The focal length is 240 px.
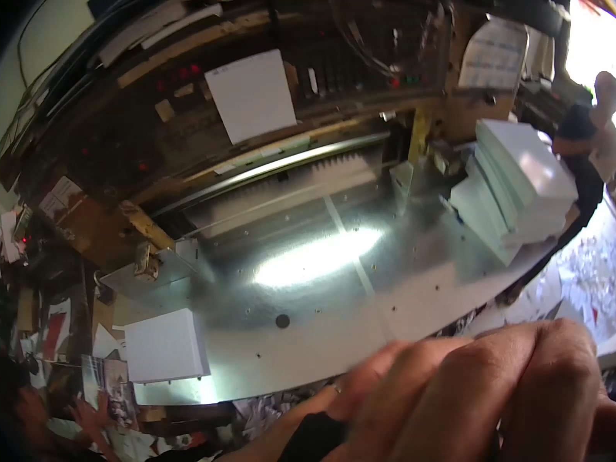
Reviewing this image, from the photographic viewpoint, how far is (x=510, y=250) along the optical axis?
0.520m

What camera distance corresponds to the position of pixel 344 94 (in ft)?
1.314

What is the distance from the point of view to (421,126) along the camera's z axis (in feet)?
1.948

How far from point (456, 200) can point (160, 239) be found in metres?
0.943

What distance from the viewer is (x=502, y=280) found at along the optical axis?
0.530 m

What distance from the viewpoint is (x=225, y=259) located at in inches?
30.07

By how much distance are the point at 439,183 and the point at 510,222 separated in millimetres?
262

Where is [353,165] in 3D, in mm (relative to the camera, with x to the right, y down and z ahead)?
(202, -298, 1036)

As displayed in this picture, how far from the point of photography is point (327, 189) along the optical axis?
1.052m

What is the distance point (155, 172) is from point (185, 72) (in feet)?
0.709

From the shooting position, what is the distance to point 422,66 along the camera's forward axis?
0.361m

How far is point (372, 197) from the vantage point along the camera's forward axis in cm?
78.7

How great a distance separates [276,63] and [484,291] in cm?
74.2

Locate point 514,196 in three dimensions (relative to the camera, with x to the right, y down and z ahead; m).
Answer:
(0.512, -0.087, 0.424)

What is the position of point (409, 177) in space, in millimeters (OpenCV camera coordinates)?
(320, -169, 693)

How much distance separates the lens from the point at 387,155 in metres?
0.820
